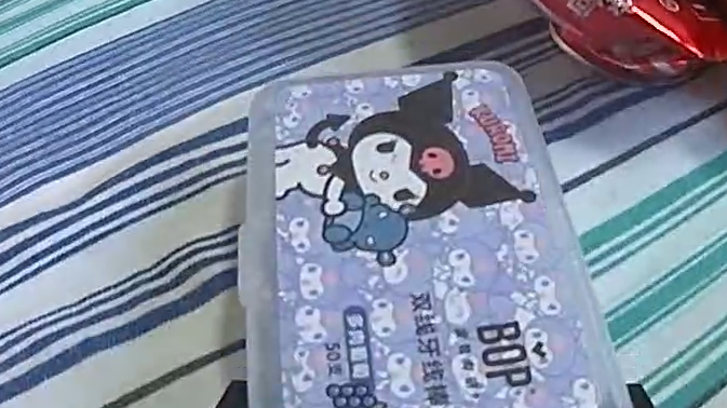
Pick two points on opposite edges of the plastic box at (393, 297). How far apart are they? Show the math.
Physical size ≈ 5.5 cm
Edge pixels: (247, 316), (587, 274)
Apparent size = √((587 − 247)² + (316 − 274)²) = 343 px
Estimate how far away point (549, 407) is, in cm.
9.3
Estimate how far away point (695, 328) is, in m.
0.137
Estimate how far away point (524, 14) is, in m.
0.204
